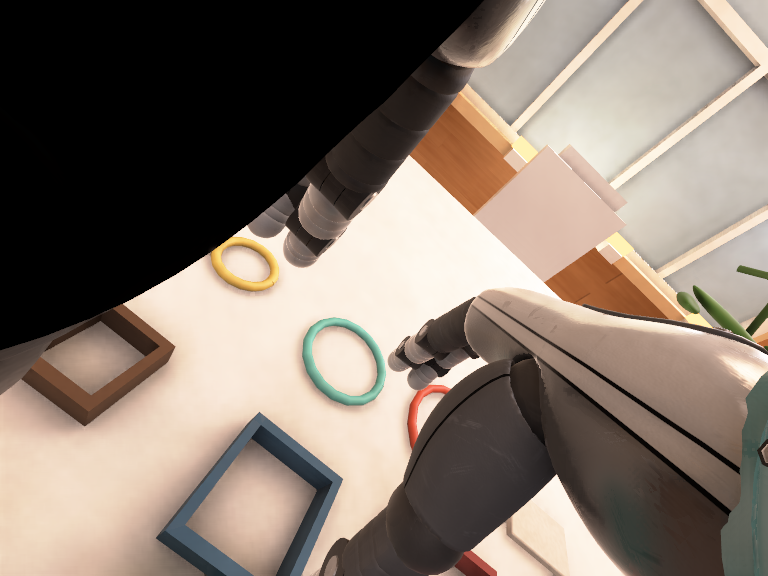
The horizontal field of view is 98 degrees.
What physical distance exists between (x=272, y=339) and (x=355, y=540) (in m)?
0.211

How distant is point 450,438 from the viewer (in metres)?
0.080

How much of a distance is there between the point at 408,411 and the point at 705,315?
2.522m

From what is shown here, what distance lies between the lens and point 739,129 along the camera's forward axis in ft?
5.174

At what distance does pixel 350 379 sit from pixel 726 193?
2.318 metres

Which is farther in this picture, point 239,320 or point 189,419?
point 239,320

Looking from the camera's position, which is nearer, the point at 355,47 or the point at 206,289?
the point at 355,47

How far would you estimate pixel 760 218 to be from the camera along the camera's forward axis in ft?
5.499

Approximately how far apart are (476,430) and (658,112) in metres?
2.228

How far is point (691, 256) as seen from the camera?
1.846m

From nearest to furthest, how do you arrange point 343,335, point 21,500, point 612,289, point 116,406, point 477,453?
1. point 477,453
2. point 21,500
3. point 116,406
4. point 343,335
5. point 612,289

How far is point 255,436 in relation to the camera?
0.229 meters

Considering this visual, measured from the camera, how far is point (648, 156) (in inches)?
66.88

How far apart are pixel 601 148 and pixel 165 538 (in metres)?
2.218

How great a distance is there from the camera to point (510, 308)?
4.09 inches

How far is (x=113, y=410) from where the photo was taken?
19.5 cm

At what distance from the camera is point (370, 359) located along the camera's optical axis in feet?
1.134

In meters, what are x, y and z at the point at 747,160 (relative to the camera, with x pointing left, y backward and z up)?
(-1.753, -1.619, 0.615)

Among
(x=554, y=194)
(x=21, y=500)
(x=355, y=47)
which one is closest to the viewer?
(x=355, y=47)

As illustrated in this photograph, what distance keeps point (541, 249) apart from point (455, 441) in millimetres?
1471

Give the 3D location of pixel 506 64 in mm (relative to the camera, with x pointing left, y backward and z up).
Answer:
(-633, -1734, 1154)

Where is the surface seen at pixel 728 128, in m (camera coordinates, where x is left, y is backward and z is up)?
(-1.628, -1.587, 0.754)

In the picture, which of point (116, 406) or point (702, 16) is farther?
point (702, 16)
